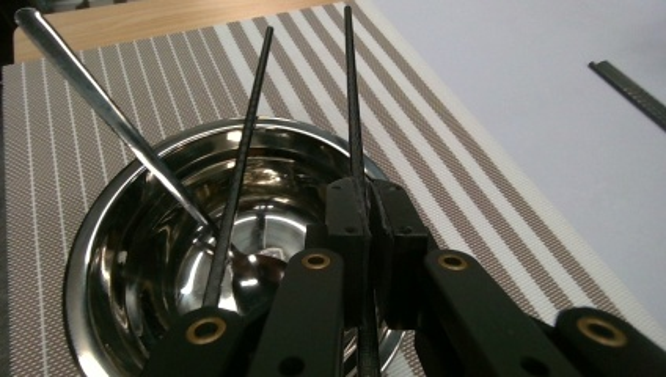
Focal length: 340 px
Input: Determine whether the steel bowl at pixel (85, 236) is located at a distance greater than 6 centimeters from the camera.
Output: Yes.
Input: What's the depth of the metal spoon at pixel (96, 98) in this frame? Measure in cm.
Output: About 14.6 centimeters.
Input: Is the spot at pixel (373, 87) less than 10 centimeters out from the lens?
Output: No.
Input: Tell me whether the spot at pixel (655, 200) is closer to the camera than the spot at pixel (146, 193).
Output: No.
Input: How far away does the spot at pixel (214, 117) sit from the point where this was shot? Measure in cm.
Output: About 23.9 centimeters.
